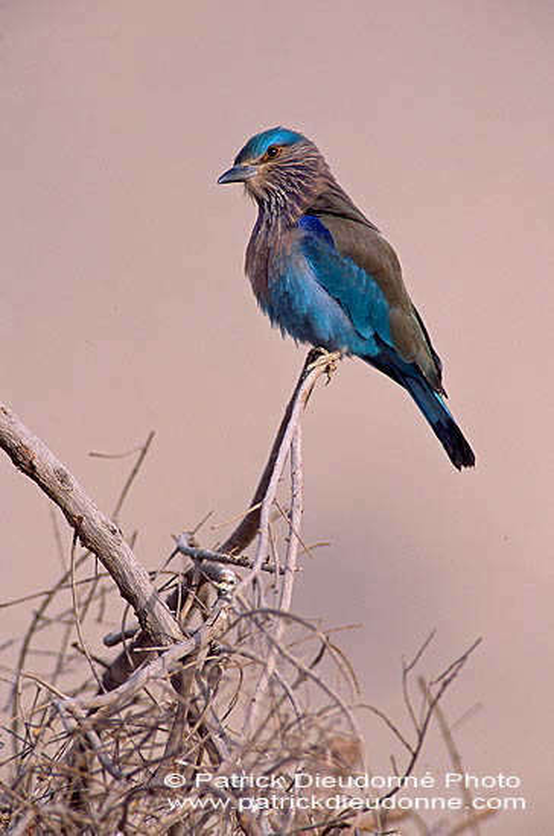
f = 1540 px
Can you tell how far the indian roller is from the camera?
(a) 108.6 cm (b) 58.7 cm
a
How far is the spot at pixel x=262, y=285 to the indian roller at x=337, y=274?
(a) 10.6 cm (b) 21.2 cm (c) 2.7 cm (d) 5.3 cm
d
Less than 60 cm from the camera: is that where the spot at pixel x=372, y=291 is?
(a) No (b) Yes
a
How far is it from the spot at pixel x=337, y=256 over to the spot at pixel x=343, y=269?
1.1 cm.
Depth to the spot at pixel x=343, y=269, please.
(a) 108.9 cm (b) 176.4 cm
a
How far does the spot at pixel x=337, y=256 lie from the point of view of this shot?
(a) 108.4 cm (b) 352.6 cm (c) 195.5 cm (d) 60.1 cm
a
